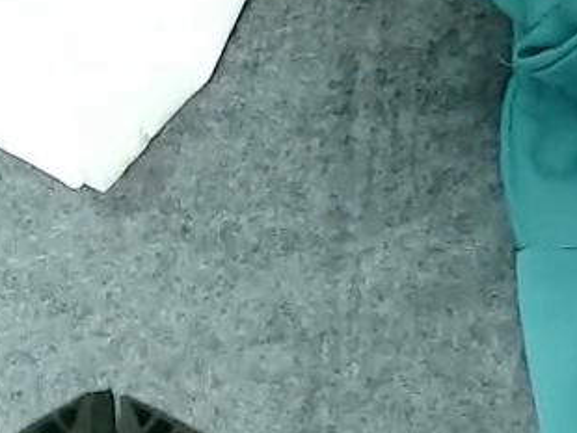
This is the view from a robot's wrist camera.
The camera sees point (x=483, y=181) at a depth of 0.24 m.
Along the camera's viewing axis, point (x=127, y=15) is 0.23 m out.
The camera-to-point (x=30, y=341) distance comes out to 0.25 m.
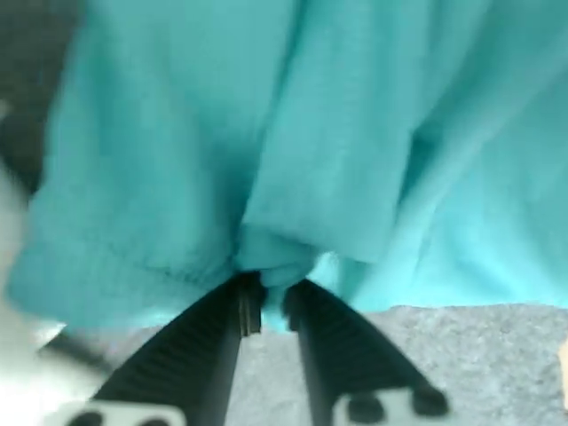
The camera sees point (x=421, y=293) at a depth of 0.14 m.
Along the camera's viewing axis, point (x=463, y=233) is 0.14 m out.
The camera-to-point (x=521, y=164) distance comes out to 0.13 m.
